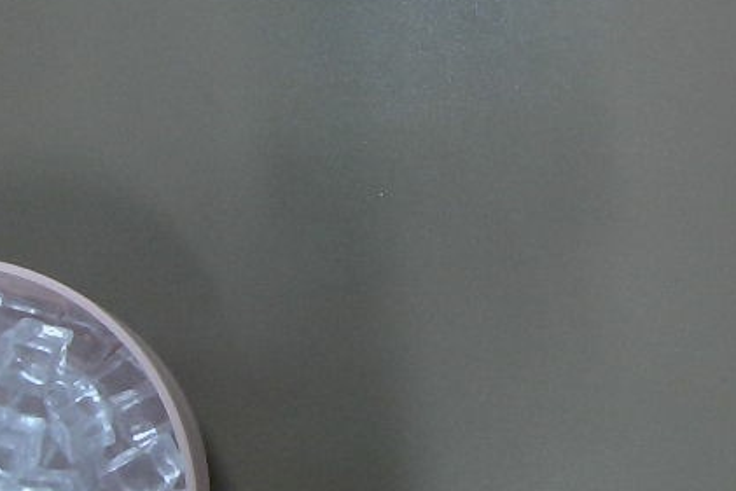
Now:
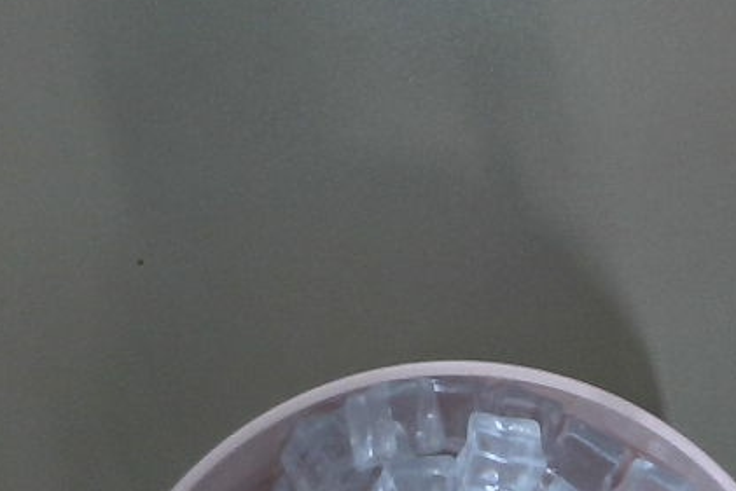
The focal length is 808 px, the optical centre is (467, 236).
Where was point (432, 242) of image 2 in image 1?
[83, 218]
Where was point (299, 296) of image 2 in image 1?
out of view
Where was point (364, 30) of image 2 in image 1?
[60, 60]
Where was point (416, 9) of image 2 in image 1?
[101, 49]
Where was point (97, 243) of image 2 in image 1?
out of view
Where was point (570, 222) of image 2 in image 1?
[189, 215]
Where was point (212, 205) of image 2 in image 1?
out of view
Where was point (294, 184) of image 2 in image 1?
out of view
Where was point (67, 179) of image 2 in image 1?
out of view
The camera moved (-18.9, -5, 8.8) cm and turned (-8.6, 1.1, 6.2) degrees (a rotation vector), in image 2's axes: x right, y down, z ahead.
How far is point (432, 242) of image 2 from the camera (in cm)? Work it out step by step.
In image 1: (83, 218)
Lens distortion: small
Corrected for the turn = (83, 218) rotated by (8.6, -1.1, -6.2) degrees = (53, 138)
Shift in x = 53 − 432 = -379 px
Pixels from centre = 53 − 467 = -414 px
Depth = (focal length × move right − pixels from centre × move ahead) / shift = (808 × (-18.9) − (-414) × 8.8) / (-379) = (-15271.2 − (-3643.2)) / (-379) = -11628 / (-379) = 30.7 cm
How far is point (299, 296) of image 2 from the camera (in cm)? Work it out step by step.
In image 1: out of view, so can't triangulate
Estimated depth ≈ 30.9 cm
